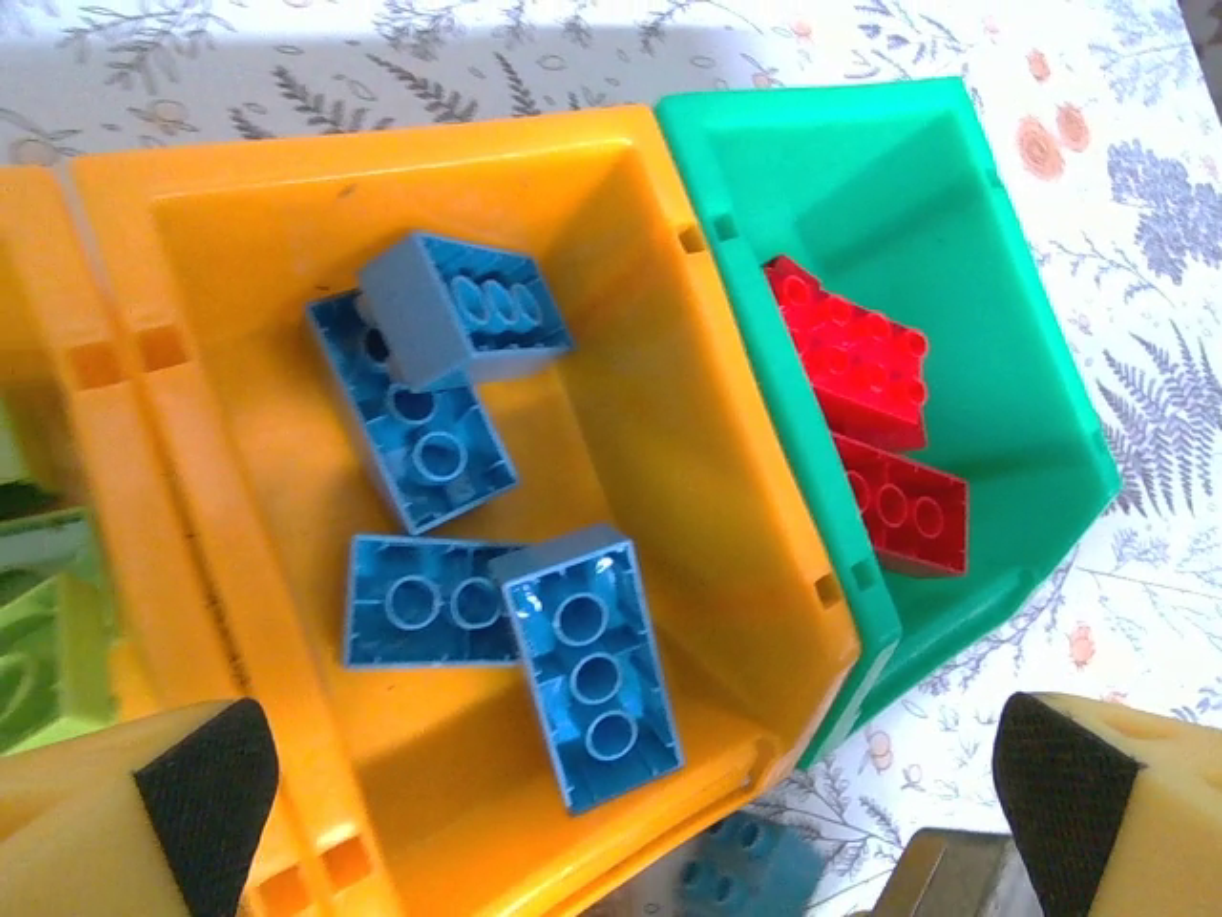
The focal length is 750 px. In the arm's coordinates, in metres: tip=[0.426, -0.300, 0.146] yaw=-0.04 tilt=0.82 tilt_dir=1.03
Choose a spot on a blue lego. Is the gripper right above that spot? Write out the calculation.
Blue lego: pixel (575, 600)
Where the gripper would land: (420, 687)
Error right in the image ~ 0.024 m
Error up in the image ~ 0.021 m
Image right, in the arm's axes = (cos(yaw), sin(yaw)) = (cos(-0.04), sin(-0.04)) = (0.999, -0.040)
Image up, in the arm's axes = (-sin(yaw), cos(yaw)) = (0.040, 0.999)
Move = error right * image right + error up * image up = 0.024 * (0.999, -0.040) + 0.021 * (0.040, 0.999) = (0.025, 0.020) m
New position = tip + move = (0.426, -0.300) + (0.025, 0.020) = (0.451, -0.280) m
Length of the move = sqrt(0.025**2 + 0.020**2) = 0.032 m
Lined up (within 0.02 m)? 0.032 >= 0.02, so no
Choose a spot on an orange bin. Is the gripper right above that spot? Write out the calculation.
Orange bin: pixel (422, 791)
Where the gripper would land: (420, 687)
Error right in the image ~ 0.002 m
Error up in the image ~ -0.027 m
Image right, in the arm's axes = (cos(yaw), sin(yaw)) = (cos(-0.04), sin(-0.04)) = (0.999, -0.040)
Image up, in the arm's axes = (-sin(yaw), cos(yaw)) = (0.040, 0.999)
Move = error right * image right + error up * image up = 0.002 * (0.999, -0.040) + (-0.027) * (0.040, 0.999) = (0.001, -0.027) m
New position = tip + move = (0.426, -0.300) + (0.001, -0.027) = (0.427, -0.327) m
Length of the move = sqrt(0.001**2 + (-0.027)**2) = 0.027 m
Lined up (within 0.02 m)? 0.027 >= 0.02, so no
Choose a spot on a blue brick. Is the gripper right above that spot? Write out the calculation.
Blue brick: pixel (426, 606)
Where the gripper would land: (420, 687)
Error right in the image ~ -0.004 m
Error up in the image ~ 0.020 m
Image right, in the arm's axes = (cos(yaw), sin(yaw)) = (cos(-0.04), sin(-0.04)) = (0.999, -0.040)
Image up, in the arm's axes = (-sin(yaw), cos(yaw)) = (0.040, 0.999)
Move = error right * image right + error up * image up = -0.004 * (0.999, -0.040) + 0.020 * (0.040, 0.999) = (-0.003, 0.020) m
New position = tip + move = (0.426, -0.300) + (-0.003, 0.020) = (0.423, -0.280) m
Length of the move = sqrt((-0.003)**2 + 0.020**2) = 0.02022 m
Lined up (within 0.02 m)? 0.02022 >= 0.02, so no
